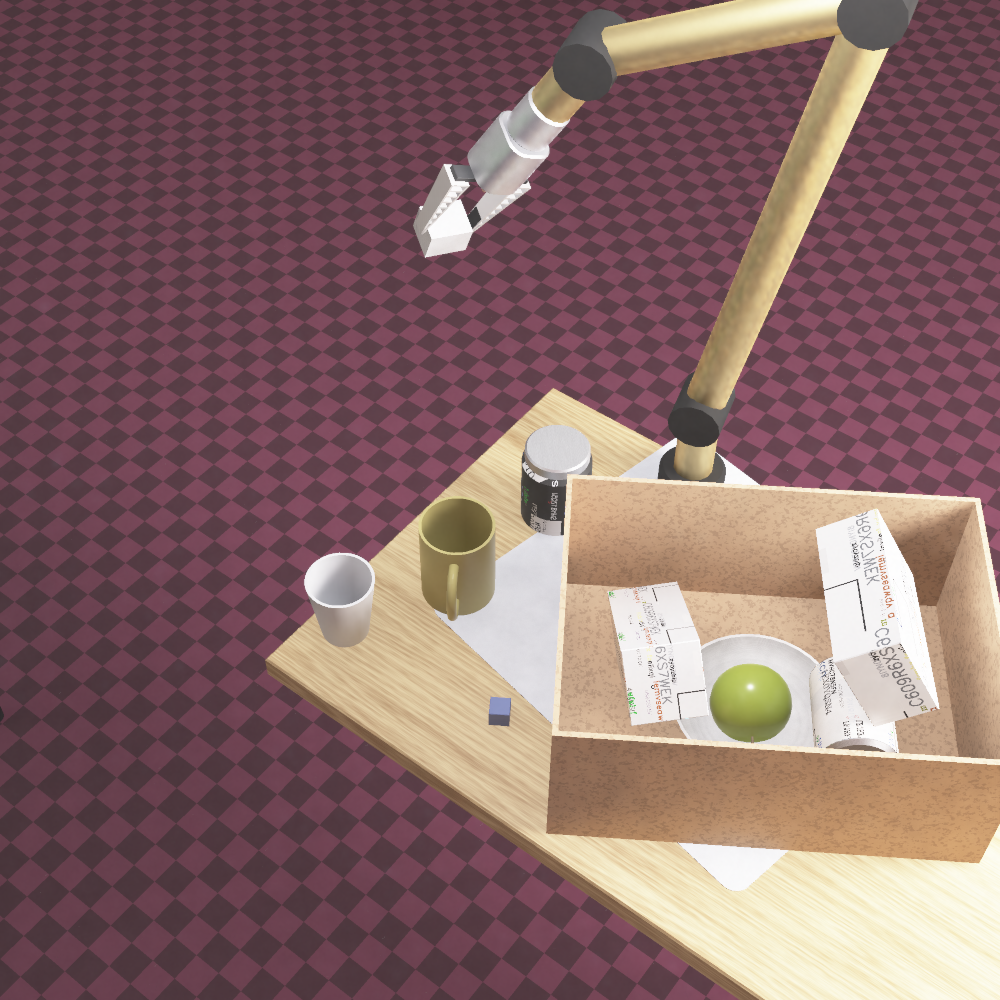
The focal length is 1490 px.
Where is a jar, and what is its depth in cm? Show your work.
Pixel: (549, 475)
Endpoints: (551, 535), (560, 425)
Span in the image = √((560 − 551)² + (535 − 425)²) = 110 px
Actual span ≈ 12.1 cm
Distance from the camera = focal length × actual span ÷ span in the image = 1490 × 12.1 ÷ 110 = 163.9 cm
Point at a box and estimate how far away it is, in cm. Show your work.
Pixel: (875, 619)
Endpoints: (853, 517), (893, 721)
Span in the image = √((893 − 853)² + (721 − 517)²) = 208 px
Actual span ≈ 19.0 cm
Distance from the camera = focal length × actual span ÷ span in the image = 1490 × 19.0 ÷ 208 = 136.1 cm
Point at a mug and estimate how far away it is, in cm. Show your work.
Pixel: (462, 572)
Endpoints: (456, 496), (456, 618)
Span in the image = 618 − 496 = 122 px
Actual span ≈ 12.8 cm
Distance from the camera = focal length × actual span ÷ span in the image = 1490 × 12.8 ÷ 122 = 156.3 cm
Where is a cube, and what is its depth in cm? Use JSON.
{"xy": [499, 711], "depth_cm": 145.5}
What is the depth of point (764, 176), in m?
3.304
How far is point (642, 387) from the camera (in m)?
2.862
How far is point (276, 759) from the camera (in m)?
2.315
